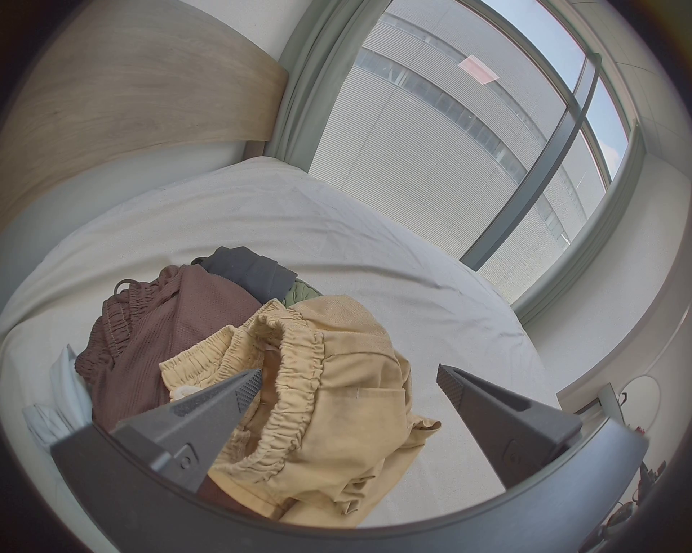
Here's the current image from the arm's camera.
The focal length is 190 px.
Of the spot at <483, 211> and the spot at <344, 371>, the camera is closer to the spot at <344, 371>.
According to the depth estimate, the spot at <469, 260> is 127.8 cm from the camera.
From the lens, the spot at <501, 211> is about 108.8 cm away.
